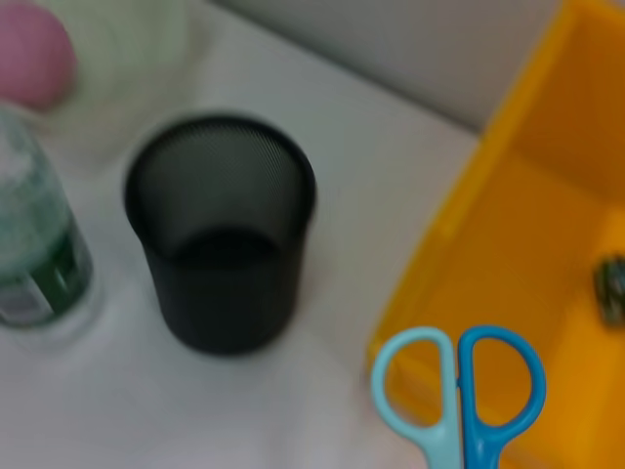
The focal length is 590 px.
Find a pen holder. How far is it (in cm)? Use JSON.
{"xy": [224, 224], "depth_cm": 34.6}
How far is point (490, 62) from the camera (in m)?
0.393
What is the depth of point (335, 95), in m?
0.445
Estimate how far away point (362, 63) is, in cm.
44.3
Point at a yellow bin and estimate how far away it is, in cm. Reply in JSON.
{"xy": [527, 224], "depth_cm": 40.4}
